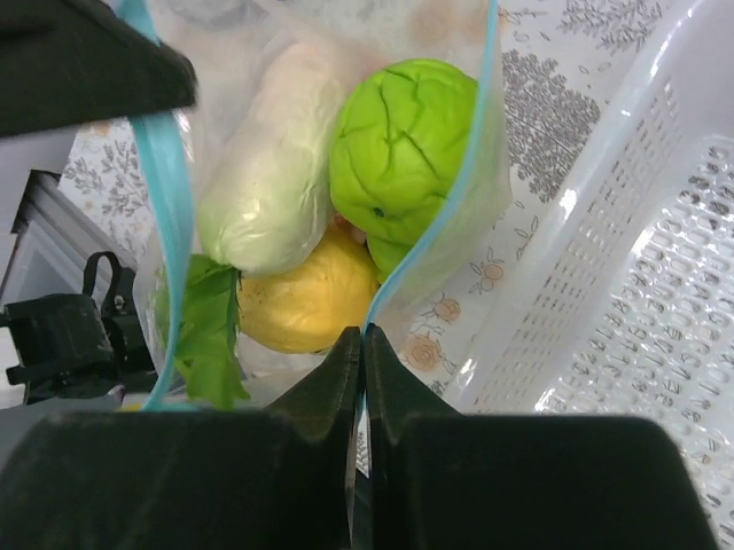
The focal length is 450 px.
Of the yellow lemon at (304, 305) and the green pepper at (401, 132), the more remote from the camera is the yellow lemon.
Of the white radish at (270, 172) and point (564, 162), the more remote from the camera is point (564, 162).
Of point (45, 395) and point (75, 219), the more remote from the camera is point (75, 219).
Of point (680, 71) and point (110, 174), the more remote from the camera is point (110, 174).
